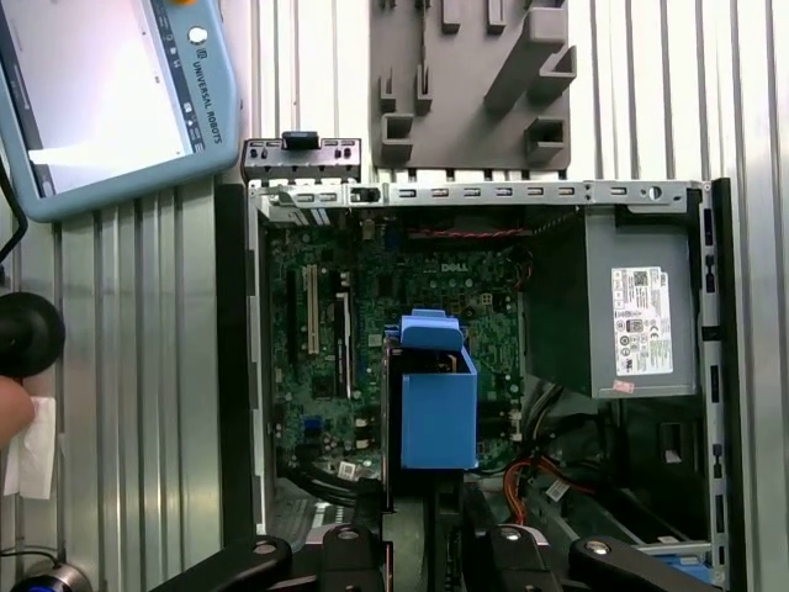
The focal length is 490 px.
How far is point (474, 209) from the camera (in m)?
0.34
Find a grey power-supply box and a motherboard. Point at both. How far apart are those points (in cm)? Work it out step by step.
Grey power-supply box: pixel (609, 292), depth ≈ 35.0 cm
Motherboard: pixel (343, 283), depth ≈ 42.2 cm
Gap in the image plane ≈ 20.0 cm
Depth gap = 42.2 - 35.0 = 7.2 cm
Straight-line distance = √(gap in the image plane² + depth gap²) = √(20.0² + 7.2²) = 21.3 cm
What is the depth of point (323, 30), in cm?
49.9
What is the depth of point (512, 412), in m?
0.48
